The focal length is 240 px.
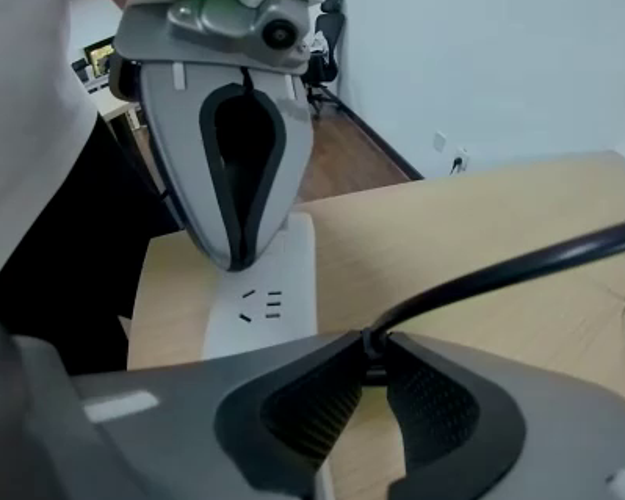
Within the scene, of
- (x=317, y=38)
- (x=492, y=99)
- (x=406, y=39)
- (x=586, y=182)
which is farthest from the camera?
(x=317, y=38)

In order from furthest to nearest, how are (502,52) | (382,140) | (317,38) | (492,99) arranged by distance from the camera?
(317,38) → (382,140) → (492,99) → (502,52)

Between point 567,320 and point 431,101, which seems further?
point 431,101

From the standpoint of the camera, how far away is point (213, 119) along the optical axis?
0.395ft

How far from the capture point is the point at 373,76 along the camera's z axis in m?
1.508

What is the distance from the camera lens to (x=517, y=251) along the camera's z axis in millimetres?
162

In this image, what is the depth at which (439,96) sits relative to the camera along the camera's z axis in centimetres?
93.3

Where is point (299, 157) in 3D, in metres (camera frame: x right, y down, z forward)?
(-0.009, -0.057, 0.143)

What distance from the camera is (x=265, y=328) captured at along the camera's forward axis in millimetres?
124

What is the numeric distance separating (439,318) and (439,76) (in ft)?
4.230

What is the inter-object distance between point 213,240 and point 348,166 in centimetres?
164.9

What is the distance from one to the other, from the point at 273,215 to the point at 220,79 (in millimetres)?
84

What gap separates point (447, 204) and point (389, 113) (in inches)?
63.98

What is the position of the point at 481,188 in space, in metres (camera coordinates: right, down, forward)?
(0.193, -0.068, 0.220)

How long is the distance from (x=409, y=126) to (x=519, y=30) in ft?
2.916

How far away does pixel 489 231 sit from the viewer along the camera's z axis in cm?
18.2

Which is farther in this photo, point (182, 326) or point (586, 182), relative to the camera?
point (586, 182)

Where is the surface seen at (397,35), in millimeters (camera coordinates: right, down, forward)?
(457, -1349, 1060)

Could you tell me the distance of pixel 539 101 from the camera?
454 mm

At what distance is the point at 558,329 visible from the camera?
0.373ft

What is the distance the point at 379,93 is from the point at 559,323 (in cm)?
190.1

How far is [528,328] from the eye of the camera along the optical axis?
0.402 ft

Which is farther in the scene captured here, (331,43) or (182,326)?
(331,43)
